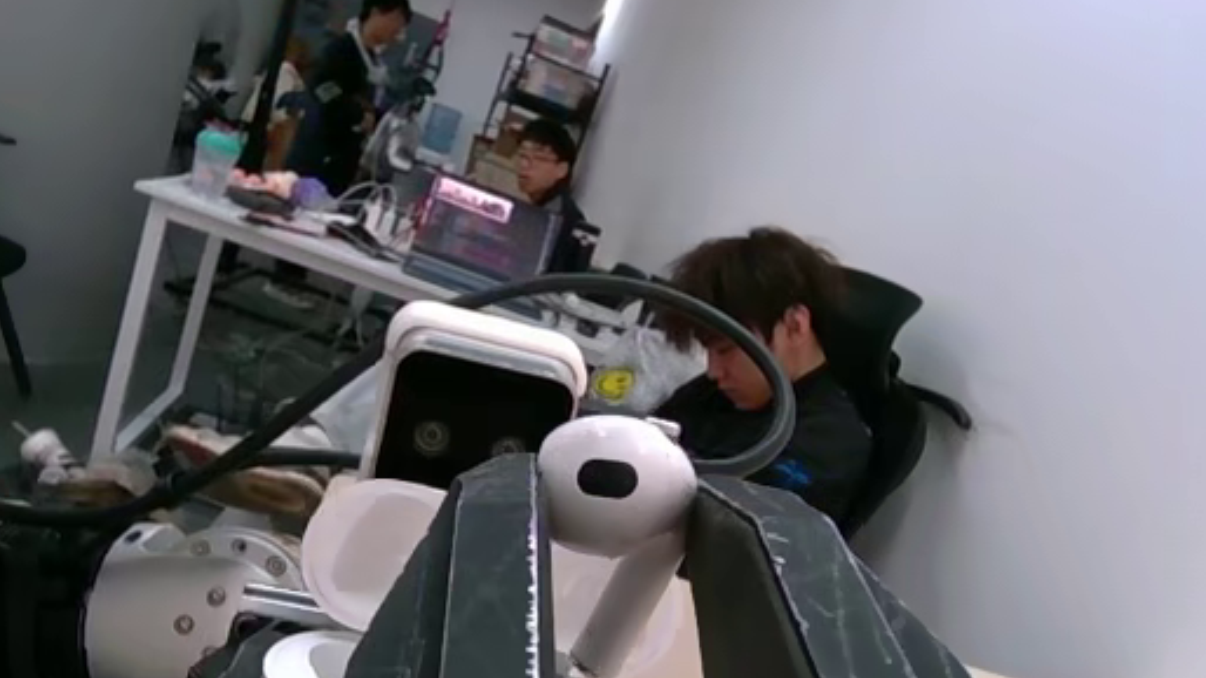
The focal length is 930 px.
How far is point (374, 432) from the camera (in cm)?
20.9
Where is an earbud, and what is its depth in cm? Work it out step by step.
Position in the image: (618, 477)
Edges: (605, 416), (633, 547)
Apparent span = sqrt((633 - 605)**2 + (547 - 416)**2) = 134 px
Real span ~ 1.5 cm
Depth = focal length * real span / apparent span = 930 * 1.5 / 134 = 10.4 cm
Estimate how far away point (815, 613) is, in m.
0.069
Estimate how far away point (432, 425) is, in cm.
20.7
